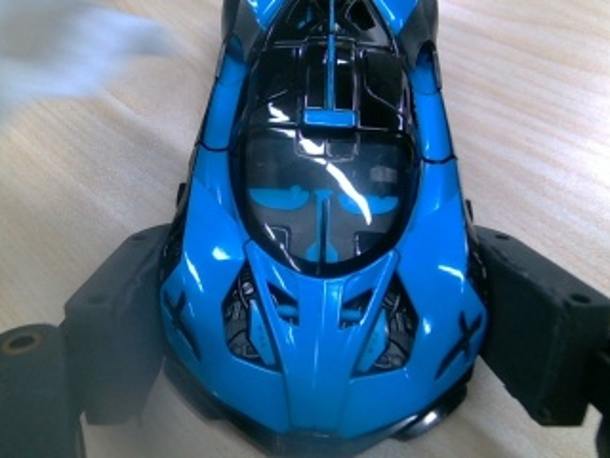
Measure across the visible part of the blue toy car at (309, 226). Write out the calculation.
Physical size ~ 5.7 cm
Endpoints: (172, 226), (471, 226)
Size in pixels = 471 - 172 = 299 px
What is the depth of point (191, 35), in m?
0.160
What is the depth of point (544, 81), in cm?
14.5
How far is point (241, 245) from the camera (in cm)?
7.7
